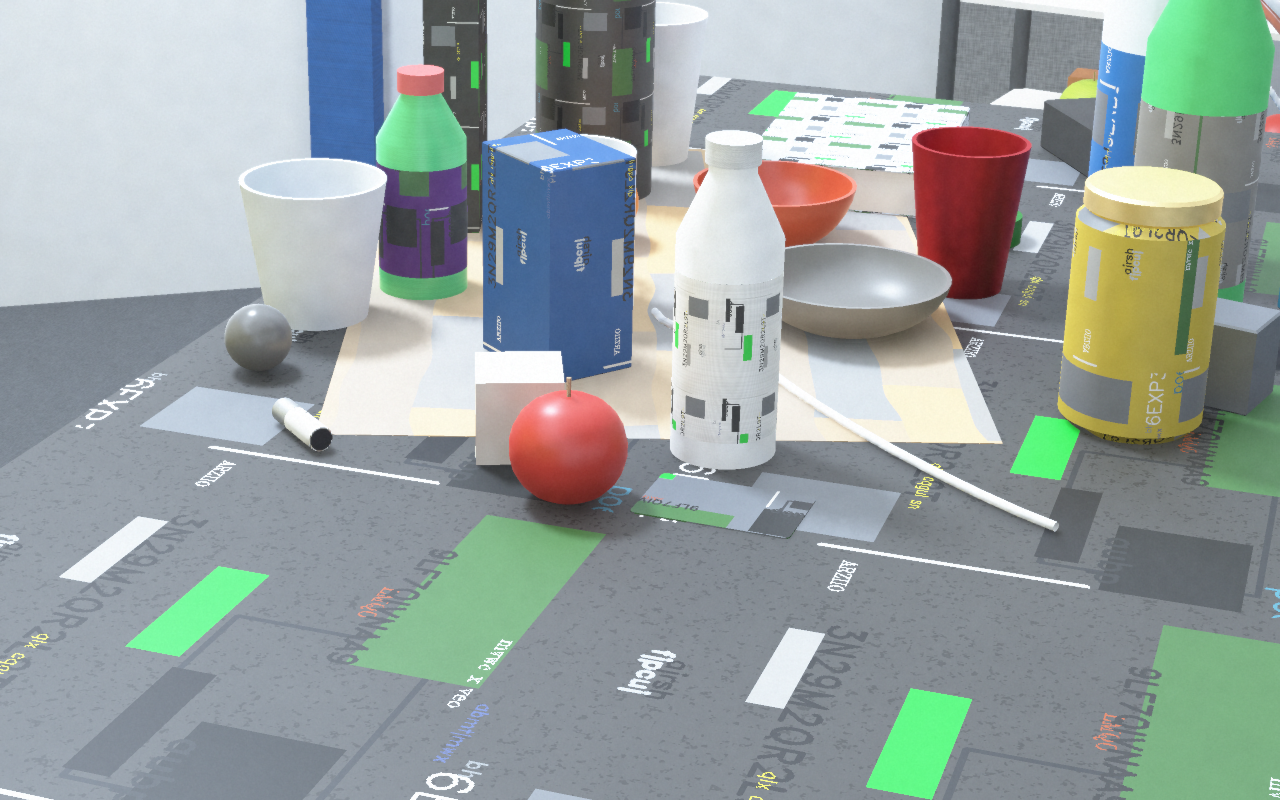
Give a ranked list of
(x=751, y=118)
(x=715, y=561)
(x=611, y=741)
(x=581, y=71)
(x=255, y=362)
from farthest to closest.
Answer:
1. (x=751, y=118)
2. (x=581, y=71)
3. (x=255, y=362)
4. (x=715, y=561)
5. (x=611, y=741)

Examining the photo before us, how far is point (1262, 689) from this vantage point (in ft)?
3.30

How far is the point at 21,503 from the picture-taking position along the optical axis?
116.0 cm

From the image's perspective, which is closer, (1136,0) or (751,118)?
(1136,0)

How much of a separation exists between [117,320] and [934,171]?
2.70 meters

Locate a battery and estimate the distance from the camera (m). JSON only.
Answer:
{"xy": [302, 424], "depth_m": 1.234}

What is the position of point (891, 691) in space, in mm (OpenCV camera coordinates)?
(111, 129, 997)

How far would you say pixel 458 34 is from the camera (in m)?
1.55

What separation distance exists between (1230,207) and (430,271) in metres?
0.50

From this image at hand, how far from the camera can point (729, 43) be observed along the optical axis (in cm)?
420.0

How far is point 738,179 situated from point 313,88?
290.1cm

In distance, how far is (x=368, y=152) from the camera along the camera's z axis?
3984mm

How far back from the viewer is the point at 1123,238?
1.22m

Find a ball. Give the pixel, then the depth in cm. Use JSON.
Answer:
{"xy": [258, 337], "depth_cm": 131.8}

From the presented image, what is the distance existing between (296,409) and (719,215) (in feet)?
0.86

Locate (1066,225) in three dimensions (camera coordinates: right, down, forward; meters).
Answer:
(0.312, -0.128, 1.648)

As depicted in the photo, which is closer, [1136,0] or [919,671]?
[919,671]

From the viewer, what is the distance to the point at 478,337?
1.40 meters

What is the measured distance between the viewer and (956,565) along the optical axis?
111.6 centimetres
